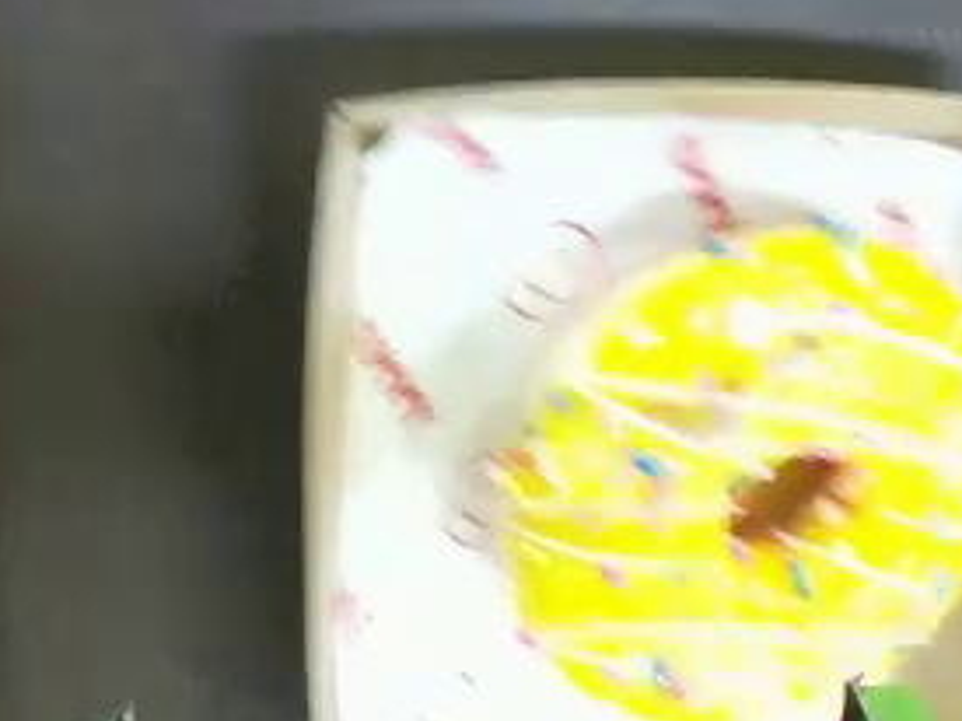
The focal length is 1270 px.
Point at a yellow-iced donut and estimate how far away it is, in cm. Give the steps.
Location: (760, 481)
Edges: (564, 669), (947, 285)
Apparent span = sqrt((947 - 564)**2 + (669 - 285)**2) = 542 px
Real span ~ 8.9 cm
Depth = focal length * real span / apparent span = 1270 * 8.9 / 542 = 20.9 cm
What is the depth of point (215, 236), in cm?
20.6
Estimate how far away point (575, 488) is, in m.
0.196
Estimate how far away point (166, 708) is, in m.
0.231
